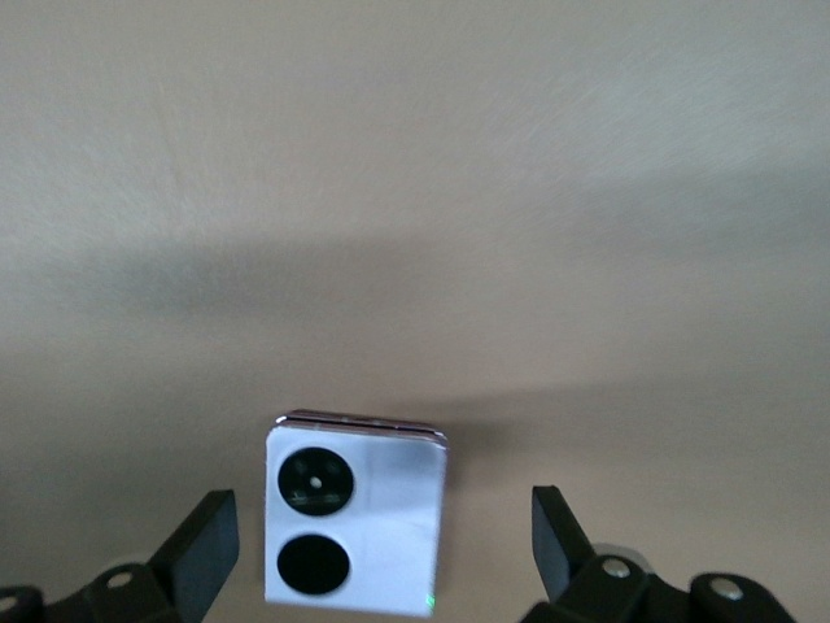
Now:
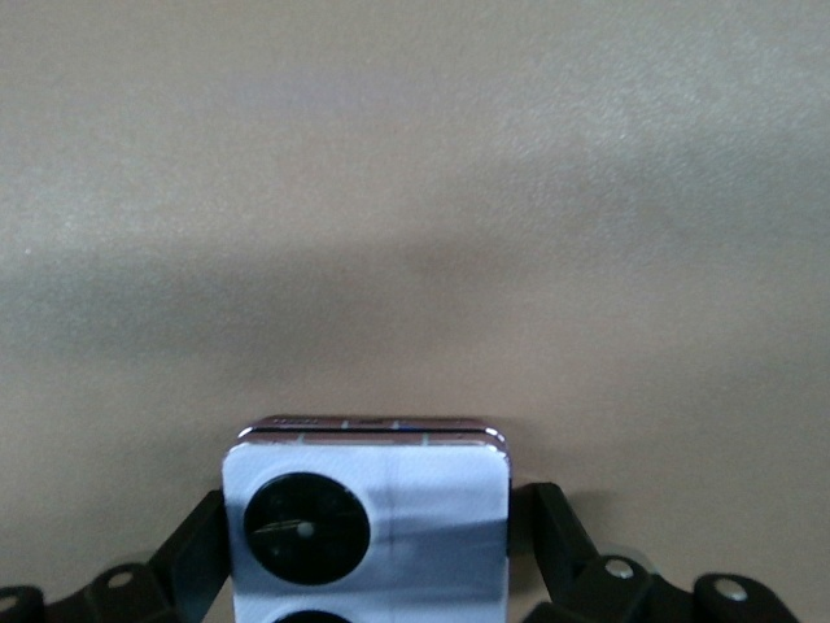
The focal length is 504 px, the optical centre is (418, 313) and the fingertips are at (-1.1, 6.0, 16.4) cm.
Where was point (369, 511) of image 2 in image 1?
[355, 475]
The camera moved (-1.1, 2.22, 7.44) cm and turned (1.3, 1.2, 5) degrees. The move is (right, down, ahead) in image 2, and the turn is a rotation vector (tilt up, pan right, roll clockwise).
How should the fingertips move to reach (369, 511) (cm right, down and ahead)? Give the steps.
Same point in image 1: (355, 475)
Lens distortion: small
With the camera's turn undone = (355, 475) rotated by (-1.3, -1.2, -5) degrees = (359, 494)
Shift in y = 494 - 511 = -17 px
Pixels from centre = 494 - 313 = 181 px
Depth = (focal length * move down - pixels from centre * move ahead) / shift = (504 * 2.22 - 181 * 7.44) / (-17) = (1118.88 - 1346.64) / (-17) = -227.76 / (-17) = 13.4 cm
Right of the camera = (x - centre x) * depth / focal length = (369 - 418) * 13.4 / 504 = -1.3 cm
Down from the camera = (y - centre y) * depth / focal length = (511 - 313) * 13.4 / 504 = 5.3 cm
From the fingertips = (right, down, depth) - fingertips = (-1.3, 5.3, 13.4) - (-1.1, 6.0, 16.4) = (-0.2, -0.7, -3.0) cm
Is that point where the fingertips would close? maybe
